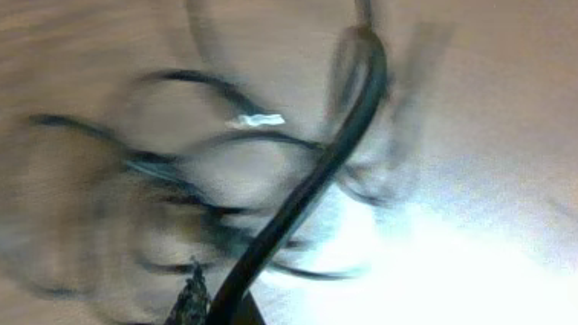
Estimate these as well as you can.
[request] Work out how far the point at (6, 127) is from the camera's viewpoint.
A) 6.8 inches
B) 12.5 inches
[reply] A
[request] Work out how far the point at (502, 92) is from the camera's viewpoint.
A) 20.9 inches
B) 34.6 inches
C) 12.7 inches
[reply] C
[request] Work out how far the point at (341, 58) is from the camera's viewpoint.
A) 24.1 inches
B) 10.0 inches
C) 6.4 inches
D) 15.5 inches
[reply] B
